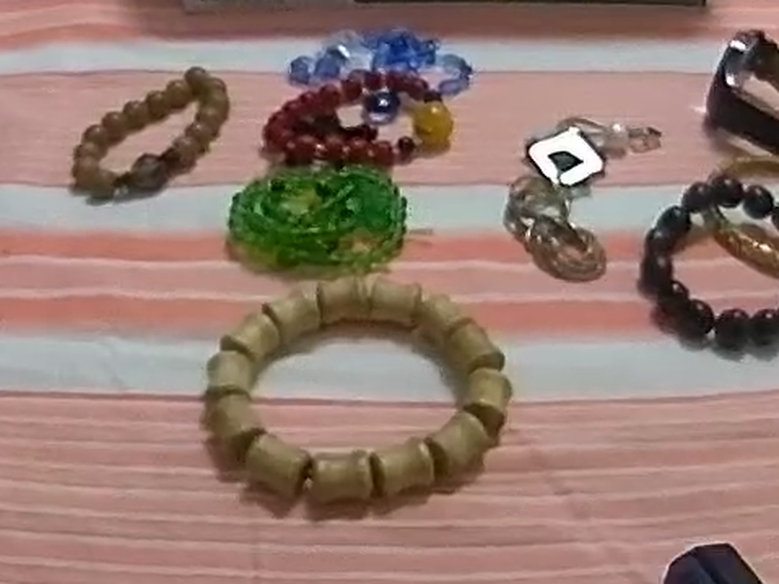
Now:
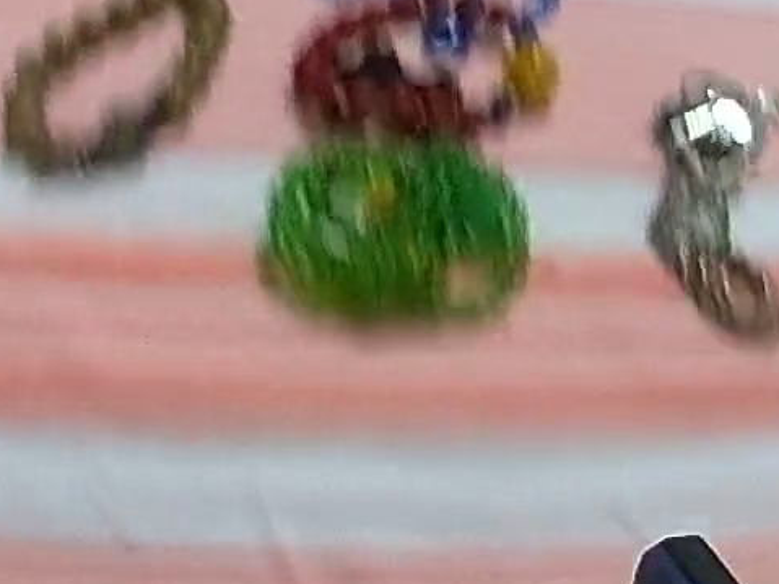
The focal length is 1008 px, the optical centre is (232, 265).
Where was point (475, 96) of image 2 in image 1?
[389, 142]
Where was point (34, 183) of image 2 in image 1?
[92, 204]
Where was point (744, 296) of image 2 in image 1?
[573, 255]
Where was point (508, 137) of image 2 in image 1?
[412, 165]
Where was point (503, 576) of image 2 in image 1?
[362, 412]
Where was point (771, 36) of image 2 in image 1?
[644, 86]
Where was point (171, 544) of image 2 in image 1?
[150, 391]
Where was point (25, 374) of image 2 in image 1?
[73, 305]
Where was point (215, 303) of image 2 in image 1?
[196, 265]
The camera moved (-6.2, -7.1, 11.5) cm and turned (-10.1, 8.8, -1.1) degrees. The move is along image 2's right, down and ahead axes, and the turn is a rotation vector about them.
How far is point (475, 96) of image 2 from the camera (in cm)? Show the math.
In image 1: (389, 142)
Lens distortion: too large to triangulate
Estimated depth ≈ 27.3 cm
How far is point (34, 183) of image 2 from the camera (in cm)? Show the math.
In image 1: (92, 204)
Lens distortion: small
With the camera's turn undone = (92, 204) rotated by (10.1, -8.8, 1.1) degrees = (-74, 12)
Disparity in y = 12 - 183 = -171 px
Pixels from centre = 12 - 265 = -253 px
Depth = (focal length × move down - pixels from centre × move ahead) / disparity = (1008 × (-7.1) - (-253) × 11.5) / (-171) = (-7156.8 - (-2909.5)) / (-171) = -4247.3 / (-171) = 24.8 cm
